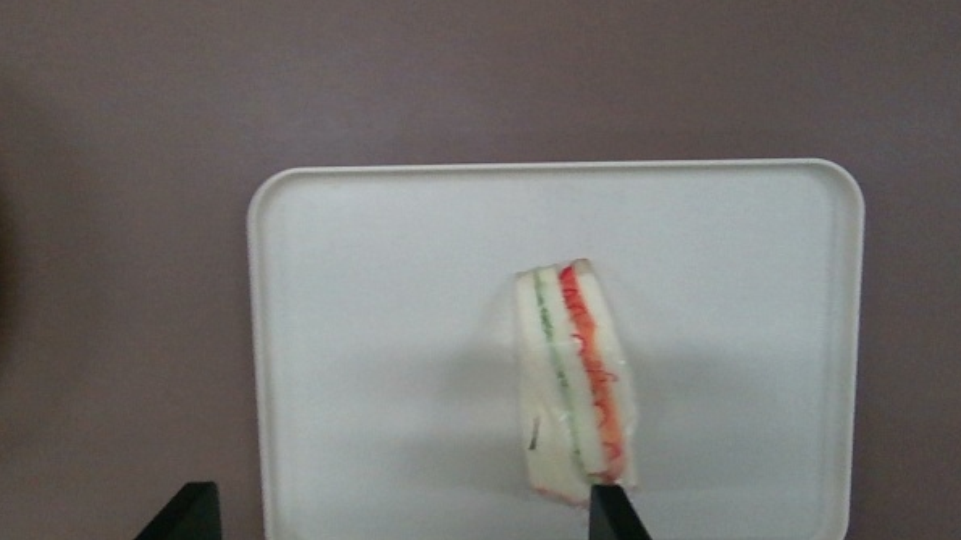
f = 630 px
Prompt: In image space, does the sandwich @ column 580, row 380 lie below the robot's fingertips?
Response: No.

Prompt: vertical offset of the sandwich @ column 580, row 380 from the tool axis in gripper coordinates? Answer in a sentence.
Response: It's 3.8 cm down.

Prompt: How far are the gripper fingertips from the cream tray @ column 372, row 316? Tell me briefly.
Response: 24.4 cm, roughly.

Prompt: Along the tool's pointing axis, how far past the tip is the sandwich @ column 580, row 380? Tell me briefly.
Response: 21.5 cm.

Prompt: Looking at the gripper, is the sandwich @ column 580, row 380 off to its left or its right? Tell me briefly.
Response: Confirmed: right.

